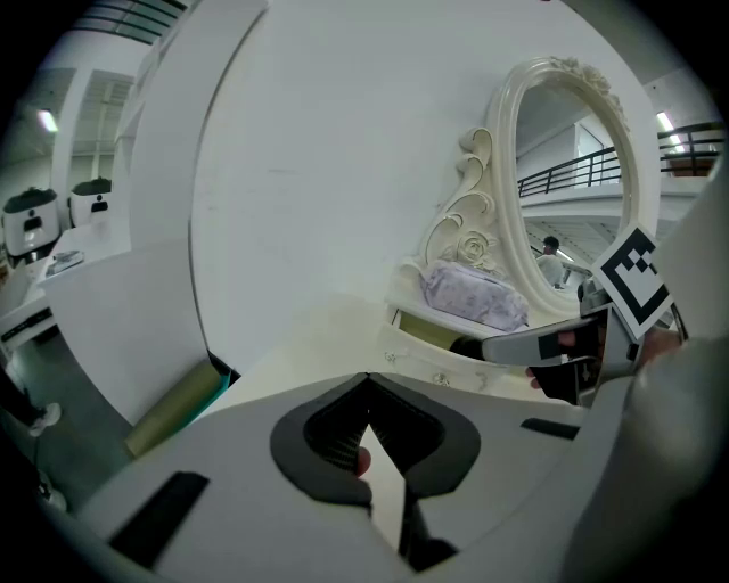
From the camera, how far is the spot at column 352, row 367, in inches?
8.5 in
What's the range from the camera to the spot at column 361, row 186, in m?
0.328 m
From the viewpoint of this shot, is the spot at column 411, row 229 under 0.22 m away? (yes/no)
no
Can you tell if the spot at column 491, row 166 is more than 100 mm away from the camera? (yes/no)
yes
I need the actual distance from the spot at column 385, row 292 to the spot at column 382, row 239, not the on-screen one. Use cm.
11.8 cm
